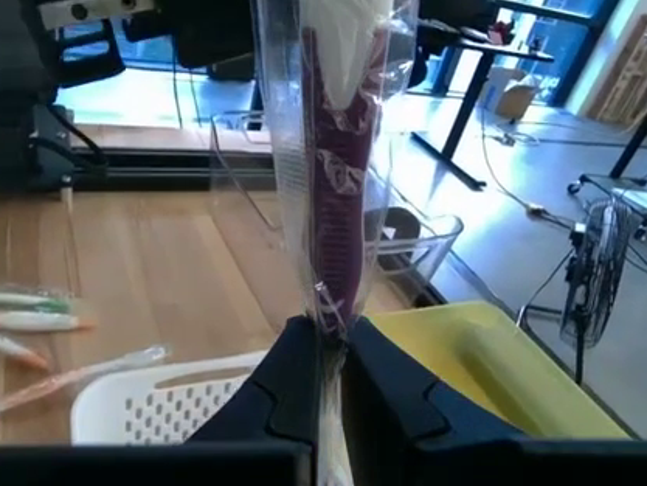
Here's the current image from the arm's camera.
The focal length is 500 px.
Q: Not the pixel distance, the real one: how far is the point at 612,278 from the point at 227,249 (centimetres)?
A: 163.0
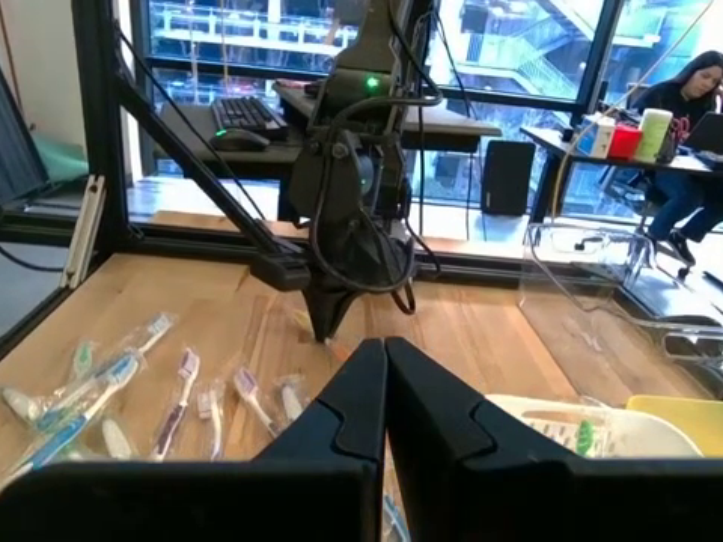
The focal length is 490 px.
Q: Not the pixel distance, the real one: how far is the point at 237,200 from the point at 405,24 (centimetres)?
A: 30.3
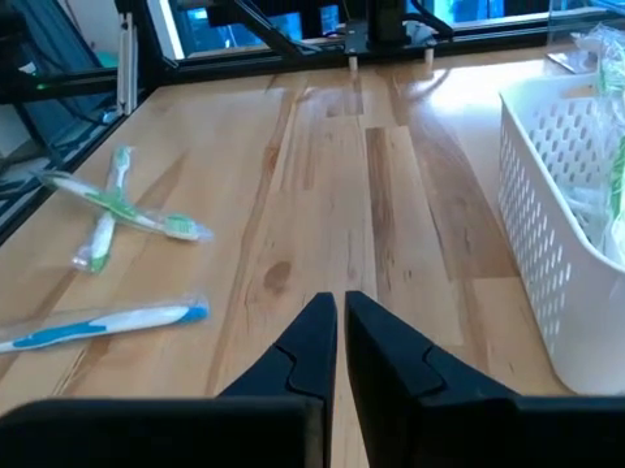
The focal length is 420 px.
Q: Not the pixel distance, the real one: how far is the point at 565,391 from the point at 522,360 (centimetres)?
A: 2.2
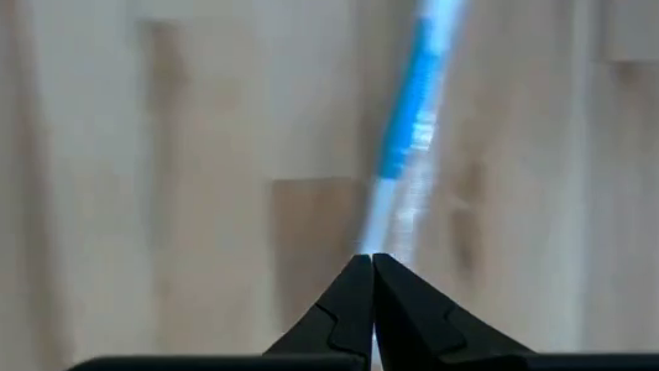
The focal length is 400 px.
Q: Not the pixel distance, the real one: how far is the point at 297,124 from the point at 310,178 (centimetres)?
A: 2.2
